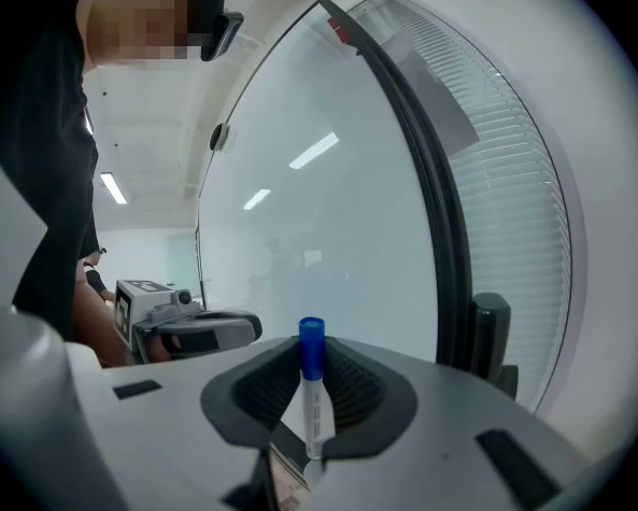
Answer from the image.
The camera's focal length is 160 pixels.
<question>Report the depth value at the whiteboard marker near (313,397).</question>
<answer>9.9cm</answer>
<question>Give the depth of point (397,241) relative to the camera.</question>
<answer>11.1cm</answer>
<question>Looking at this photo, would you say point (353,358) is nearer to the camera than point (204,139)? Reply YES or NO.</question>
<answer>YES</answer>
<question>Checking: how far is point (204,139) from point (213,240)?</question>
<answer>294.3cm</answer>
<question>Guess how far point (425,180) is from the lens.</question>
<answer>8.8cm</answer>
<question>Quick check: how far is the whiteboard marker near (313,397) from point (354,352)?</question>
<answer>6.2cm</answer>
<question>Tell me the distance between point (397,241) and point (353,358).</question>
<answer>8.3cm</answer>
